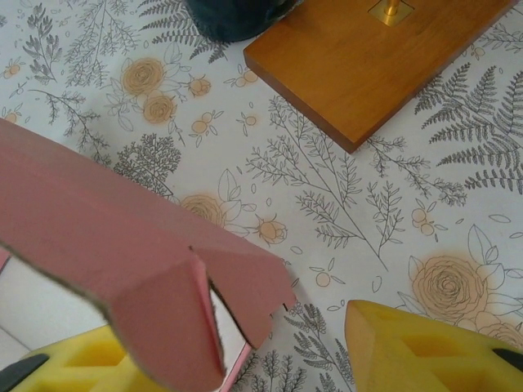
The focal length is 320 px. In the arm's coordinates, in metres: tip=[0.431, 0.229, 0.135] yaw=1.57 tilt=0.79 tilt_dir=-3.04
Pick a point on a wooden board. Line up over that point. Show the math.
Wooden board: pixel (347, 69)
Where the gripper would land: (286, 313)
Gap right in the image ≈ 0.054 m
Gap up in the image ≈ 0.170 m
Image right, in the arm's axes = (cos(yaw), sin(yaw)) = (cos(1.57), sin(1.57)) = (0.001, 1.000)
Image up, in the arm's axes = (-sin(yaw), cos(yaw)) = (-1.000, 0.001)
Move = gap right × image right + gap up × image up = 0.054 × (0.001, 1.000) + 0.170 × (-1.000, 0.001) = (-0.170, 0.054) m
Goal = tip + move = (0.431, 0.229) + (-0.170, 0.054) = (0.261, 0.283) m
Distance to move = √((-0.170)² + 0.054²) = 0.178 m
Lined up before moving (within 0.02 m)? 0.178 ≥ 0.02, so no
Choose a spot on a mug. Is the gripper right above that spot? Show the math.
Mug: pixel (225, 20)
Where the gripper would land: (286, 313)
Gap right in the image ≈ -0.038 m
Gap up in the image ≈ 0.222 m
Image right, in the arm's axes = (cos(yaw), sin(yaw)) = (cos(1.57), sin(1.57)) = (0.001, 1.000)
Image up, in the arm's axes = (-sin(yaw), cos(yaw)) = (-1.000, 0.001)
Move = gap right × image right + gap up × image up = -0.038 × (0.001, 1.000) + 0.222 × (-1.000, 0.001) = (-0.222, -0.038) m
Goal = tip + move = (0.431, 0.229) + (-0.222, -0.038) = (0.209, 0.191) m
Distance to move = √((-0.222)² + (-0.038)²) = 0.225 m
Lined up (within 0.02 m)? 0.225 ≥ 0.02, so no
